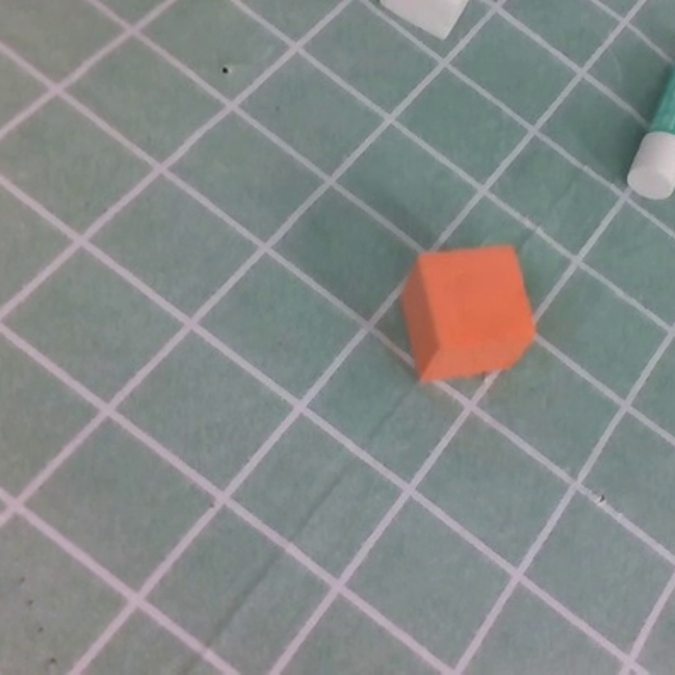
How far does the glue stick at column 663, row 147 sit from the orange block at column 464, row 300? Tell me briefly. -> Around 13.3cm.
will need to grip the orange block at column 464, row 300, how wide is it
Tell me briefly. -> Close to 4.7cm.
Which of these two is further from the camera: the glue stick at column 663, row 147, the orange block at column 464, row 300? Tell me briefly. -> It would be the glue stick.
